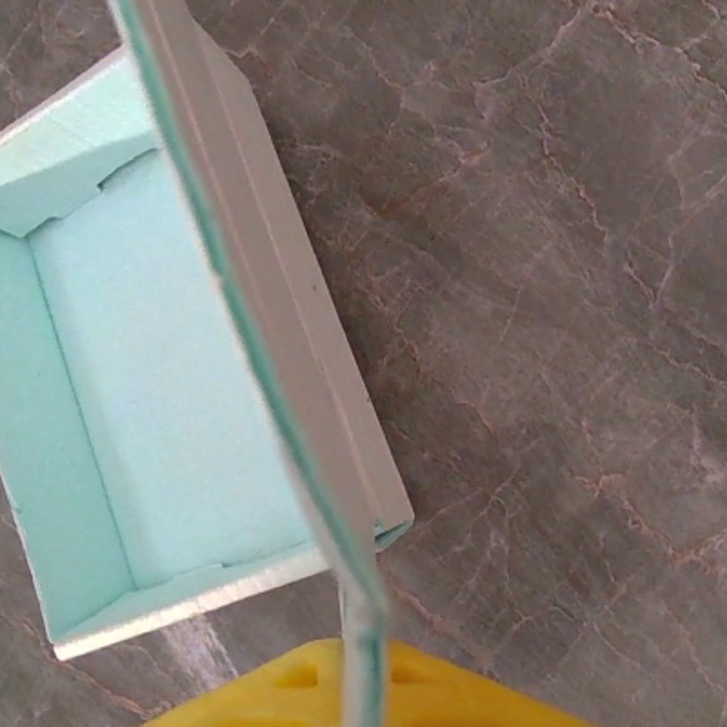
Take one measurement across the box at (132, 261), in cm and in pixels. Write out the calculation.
Actual size ≈ 15.2 cm
Edge pixels: (76, 81), (237, 598)
Size in pixels = √((237 - 76)² + (598 - 81)²) = 541 px
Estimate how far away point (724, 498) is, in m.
0.204
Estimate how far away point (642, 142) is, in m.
0.216
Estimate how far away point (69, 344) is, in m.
0.246
